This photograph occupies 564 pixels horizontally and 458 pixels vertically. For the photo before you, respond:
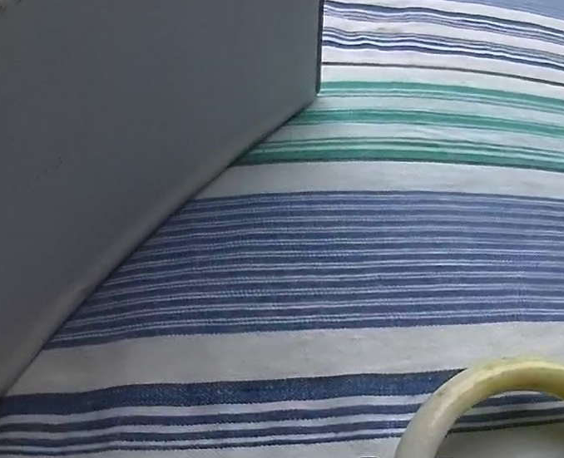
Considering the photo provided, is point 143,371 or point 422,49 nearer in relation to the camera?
point 143,371

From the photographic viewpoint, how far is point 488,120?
0.199 meters

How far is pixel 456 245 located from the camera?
0.161 m

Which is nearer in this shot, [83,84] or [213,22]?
[83,84]

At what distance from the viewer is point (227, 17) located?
0.145 metres

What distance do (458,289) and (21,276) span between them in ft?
0.426

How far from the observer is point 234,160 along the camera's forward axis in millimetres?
189

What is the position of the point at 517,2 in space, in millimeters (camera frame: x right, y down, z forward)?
(130, -145, 268)

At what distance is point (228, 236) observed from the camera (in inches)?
6.62

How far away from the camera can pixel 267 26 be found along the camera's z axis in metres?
0.161

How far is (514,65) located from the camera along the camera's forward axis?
225 millimetres

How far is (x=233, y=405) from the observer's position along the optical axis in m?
0.134

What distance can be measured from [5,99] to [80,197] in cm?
4.2

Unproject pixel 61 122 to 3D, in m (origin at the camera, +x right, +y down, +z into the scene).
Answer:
(-0.056, -0.029, 0.119)

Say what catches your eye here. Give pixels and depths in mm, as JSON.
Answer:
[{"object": "white box", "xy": [17, 125], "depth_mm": 108}]

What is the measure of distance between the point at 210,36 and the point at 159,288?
0.077 meters

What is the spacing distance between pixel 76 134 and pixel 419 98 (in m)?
0.140

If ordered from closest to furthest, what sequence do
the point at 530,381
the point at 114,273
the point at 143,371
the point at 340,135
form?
the point at 530,381 < the point at 143,371 < the point at 114,273 < the point at 340,135
